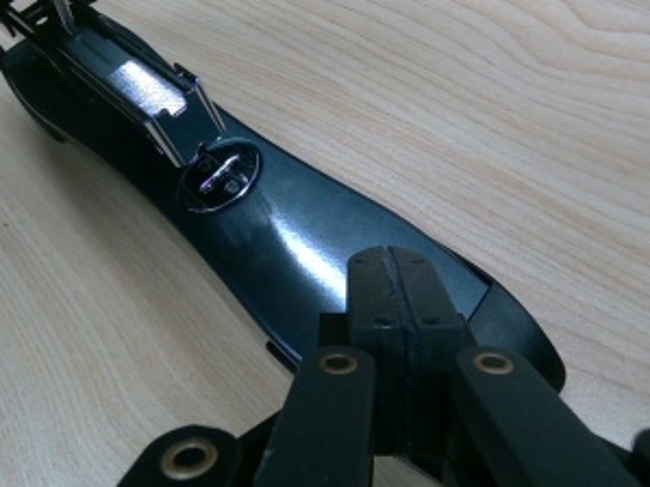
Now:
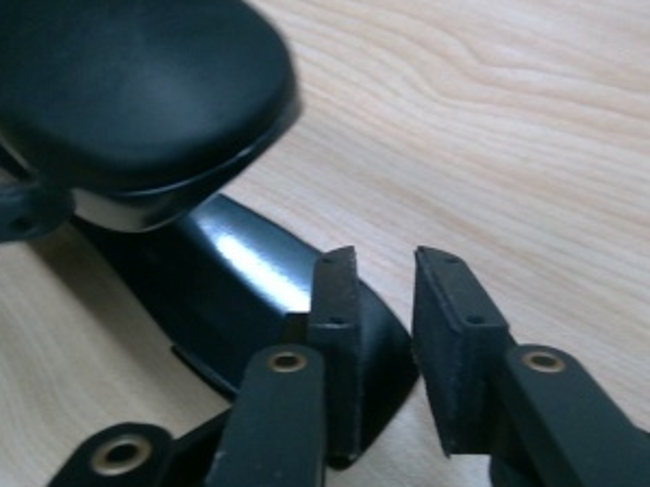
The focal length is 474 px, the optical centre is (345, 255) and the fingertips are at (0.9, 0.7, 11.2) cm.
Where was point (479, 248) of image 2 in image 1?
[596, 246]
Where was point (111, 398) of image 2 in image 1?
[180, 400]
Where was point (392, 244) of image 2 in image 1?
[493, 237]
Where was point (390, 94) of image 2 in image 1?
[481, 63]
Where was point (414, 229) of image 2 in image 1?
[517, 221]
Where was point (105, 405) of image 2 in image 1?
[172, 405]
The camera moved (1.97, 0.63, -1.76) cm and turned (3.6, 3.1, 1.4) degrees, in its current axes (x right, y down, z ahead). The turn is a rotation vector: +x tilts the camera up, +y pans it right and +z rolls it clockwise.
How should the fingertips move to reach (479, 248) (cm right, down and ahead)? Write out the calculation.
In image 1: (596, 246)
Lens distortion: small
Without the rotation = (596, 246) rotated by (-3.6, -3.1, -1.4) degrees = (564, 270)
Shift in x = 564 − 479 = 85 px
Pixels from centre = 564 − 345 = 219 px
Depth = (focal length × move right − pixels from centre × move ahead) ÷ shift = (474 × 1.97 − 219 × (-1.76)) ÷ 85 = (933.78 − (-385.44)) ÷ 85 = 1319.22 ÷ 85 = 15.5 cm
Right of the camera = (x − centre x) × depth ÷ focal length = (479 − 345) × 15.5 ÷ 474 = 4.4 cm
Down from the camera = (y − centre y) × depth ÷ focal length = (248 − 255) × 15.5 ÷ 474 = -0.2 cm
Offset = (right, down, depth) − fingertips = (4.4, -0.2, 15.5) − (0.9, 0.7, 11.2) = (3.5, -0.9, 4.3) cm
Between the fingers? no
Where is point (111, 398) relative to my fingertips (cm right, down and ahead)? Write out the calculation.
In image 1: (180, 400)
Lens distortion: small
Without the rotation = (180, 400) rotated by (-3.6, -3.1, -1.4) degrees = (151, 441)
Shift in y = 441 − 398 = 43 px
Pixels from centre = 441 − 255 = 186 px
Depth = (focal length × move down − pixels from centre × move ahead) ÷ shift = (474 × 0.63 − 186 × (-1.76)) ÷ 43 = (298.62 − (-327.36)) ÷ 43 = 625.98 ÷ 43 = 14.6 cm
Right of the camera = (x − centre x) × depth ÷ focal length = (111 − 345) × 14.6 ÷ 474 = -7.2 cm
Down from the camera = (y − centre y) × depth ÷ focal length = (398 − 255) × 14.6 ÷ 474 = 4.4 cm
Offset = (right, down, depth) − fingertips = (-7.2, 4.4, 14.6) − (0.9, 0.7, 11.2) = (-8.1, 3.7, 3.4) cm
Between the fingers? no
